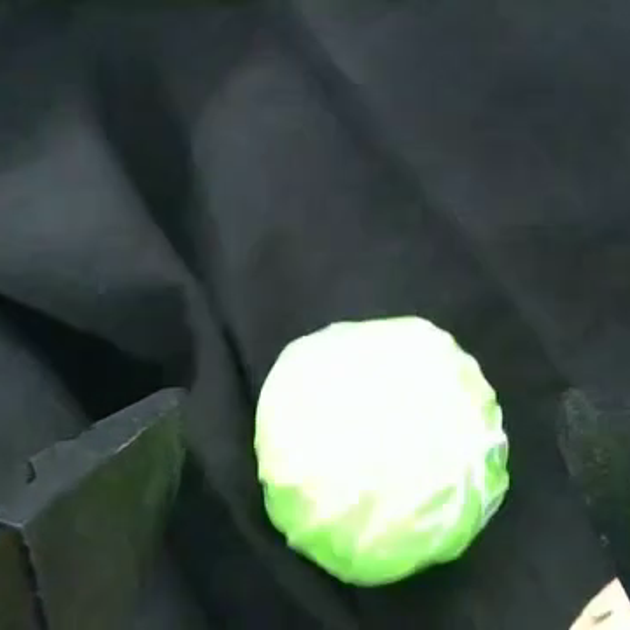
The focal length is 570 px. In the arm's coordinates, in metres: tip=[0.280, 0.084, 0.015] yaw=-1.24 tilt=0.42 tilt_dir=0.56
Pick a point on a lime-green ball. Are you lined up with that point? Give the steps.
Lime-green ball: pixel (380, 448)
Where the gripper would land: (386, 418)
Gap right in the image ≈ -0.001 m
Gap up in the image ≈ -0.003 m
Image right, in the arm's axes = (cos(yaw), sin(yaw)) = (cos(-1.24), sin(-1.24)) = (0.325, -0.946)
Image up, in the arm's axes = (-sin(yaw), cos(yaw)) = (0.946, 0.325)
Move = gap right * image right + gap up * image up = -0.001 * (0.325, -0.946) + (-0.003) * (0.946, 0.325) = (-0.003, 0.000) m
Target = tip + move = (0.280, 0.084) + (-0.003, 0.000) = (0.277, 0.084) m
Length of the move = sqrt((-0.003)^2 + 0.000^2) = 0.003 m
Lined up (within 0.02 m)? 0.003 < 0.02, so yes
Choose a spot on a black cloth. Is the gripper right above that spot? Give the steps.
Black cloth: pixel (35, 228)
Where the gripper would land: (386, 418)
Gap right in the image ≈ -0.069 m
Gap up in the image ≈ 0.039 m
Image right, in the arm's axes = (cos(yaw), sin(yaw)) = (cos(-1.24), sin(-1.24)) = (0.325, -0.946)
Image up, in the arm's axes = (-sin(yaw), cos(yaw)) = (0.946, 0.325)
Move = gap right * image right + gap up * image up = -0.069 * (0.325, -0.946) + 0.039 * (0.946, 0.325) = (0.014, 0.078) m
Target = tip + move = (0.280, 0.084) + (0.014, 0.078) = (0.294, 0.162) m
Length of the move = sqrt(0.014^2 + 0.078^2) = 0.079 m
Lined up (within 0.02 m)? 0.079 >= 0.02, so no
